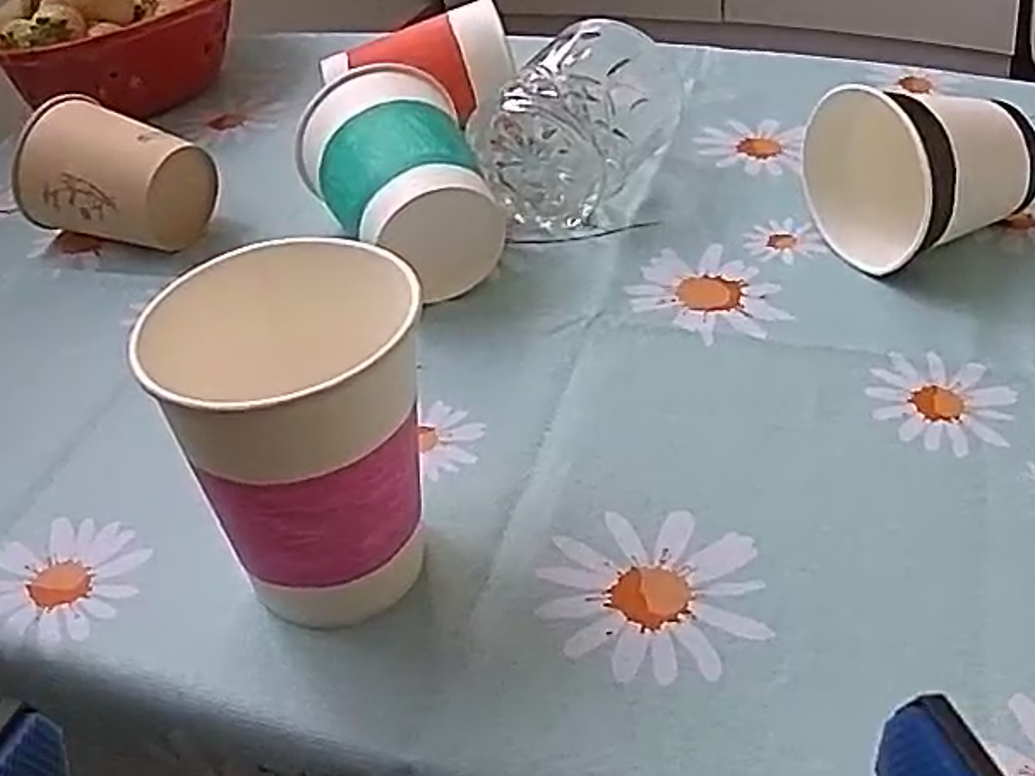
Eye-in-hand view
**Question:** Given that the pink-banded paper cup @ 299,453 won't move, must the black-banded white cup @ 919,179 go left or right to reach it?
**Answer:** left

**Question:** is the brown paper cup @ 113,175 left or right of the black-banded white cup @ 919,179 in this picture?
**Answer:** left

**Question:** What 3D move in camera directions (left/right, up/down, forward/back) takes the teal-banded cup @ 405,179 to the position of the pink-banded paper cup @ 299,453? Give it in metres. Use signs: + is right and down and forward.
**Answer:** -0.017, 0.100, -0.140

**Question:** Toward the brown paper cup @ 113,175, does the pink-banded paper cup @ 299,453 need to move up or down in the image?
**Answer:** up

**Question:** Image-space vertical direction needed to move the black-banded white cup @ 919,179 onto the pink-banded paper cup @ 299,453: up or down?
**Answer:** down

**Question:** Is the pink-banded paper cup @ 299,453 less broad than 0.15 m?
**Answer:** yes

